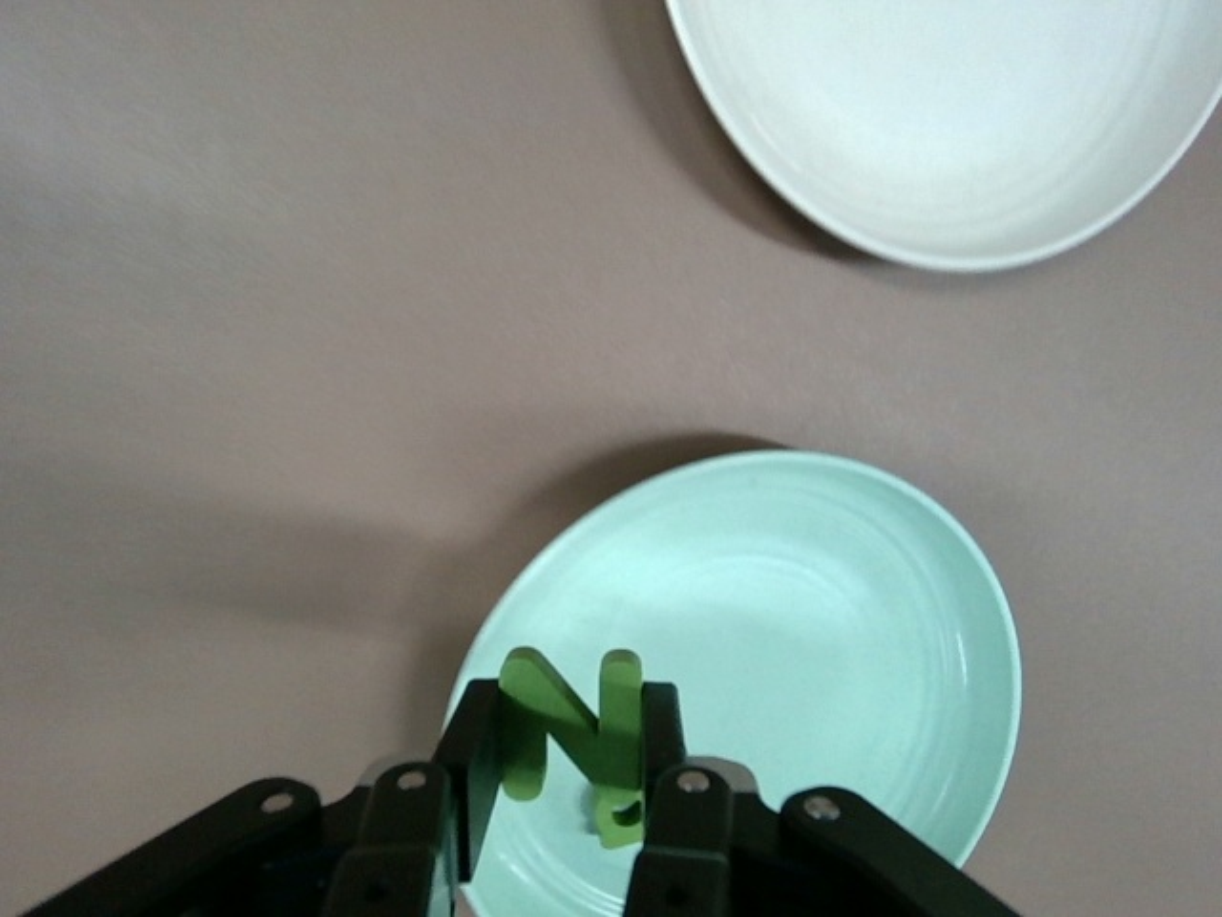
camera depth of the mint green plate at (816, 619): 25.8cm
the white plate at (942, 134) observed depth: 23.8cm
